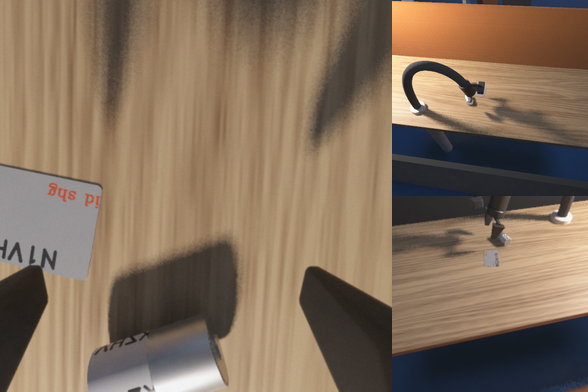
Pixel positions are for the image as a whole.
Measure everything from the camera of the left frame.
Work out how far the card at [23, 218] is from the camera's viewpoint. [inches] It's roughly 6.1 in from the lens.
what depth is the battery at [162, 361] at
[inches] It's roughly 5.0 in from the lens.
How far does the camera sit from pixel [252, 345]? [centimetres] Roughly 15.8 cm.
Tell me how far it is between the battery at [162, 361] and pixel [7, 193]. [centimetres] Approximately 12.1 cm.
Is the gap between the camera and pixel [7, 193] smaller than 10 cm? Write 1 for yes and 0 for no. 0
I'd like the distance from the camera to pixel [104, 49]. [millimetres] 149 mm from the camera.
